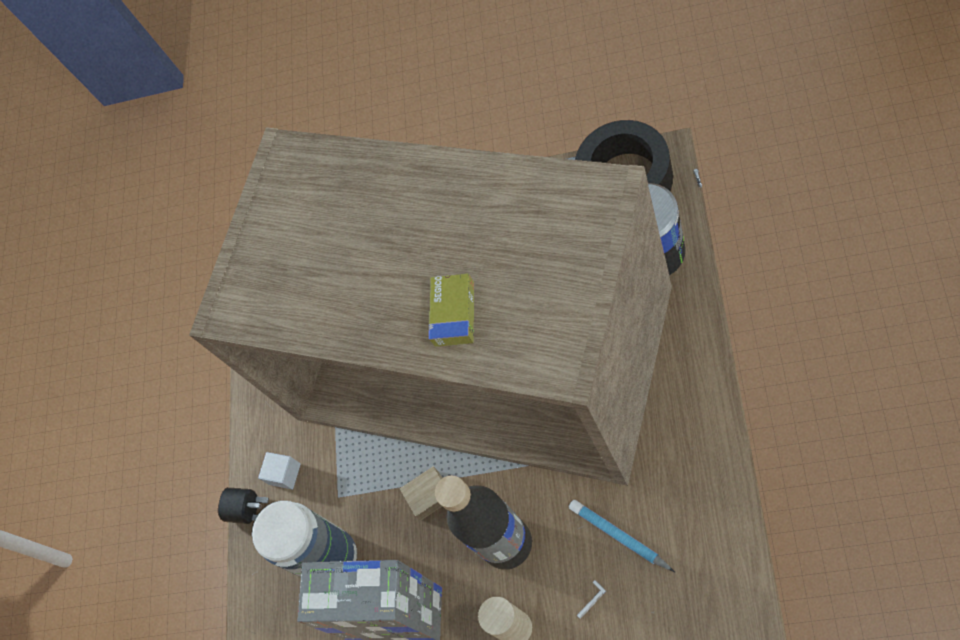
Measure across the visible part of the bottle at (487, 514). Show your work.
Real size ≈ 5.9 cm
Opposite edges: (461, 541), (502, 500)
Size in pixels = √((502 - 461)² + (541 - 500)²) = 58 px
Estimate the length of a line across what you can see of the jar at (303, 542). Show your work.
Real size ≈ 6.5 cm
Opposite edges: (286, 570), (320, 516)
Size in pixels = √((320 - 286)² + (570 - 516)²) = 64 px
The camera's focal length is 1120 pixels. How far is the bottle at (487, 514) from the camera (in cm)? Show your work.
Depth = focal length × real size / size in pixels = 1120 × 5.9 / 58 = 113.9 cm
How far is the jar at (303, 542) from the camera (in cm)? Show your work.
Depth = focal length × real size / size in pixels = 1120 × 6.5 / 64 = 113.8 cm
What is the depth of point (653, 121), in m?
2.316
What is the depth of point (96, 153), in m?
2.665
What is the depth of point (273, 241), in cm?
114.8
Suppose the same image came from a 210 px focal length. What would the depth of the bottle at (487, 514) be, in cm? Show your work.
Depth = focal length × real size / size in pixels = 210 × 5.9 / 58 = 21.4 cm
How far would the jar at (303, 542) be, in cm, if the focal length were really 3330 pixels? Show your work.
Depth = focal length × real size / size in pixels = 3330 × 6.5 / 64 = 338.2 cm
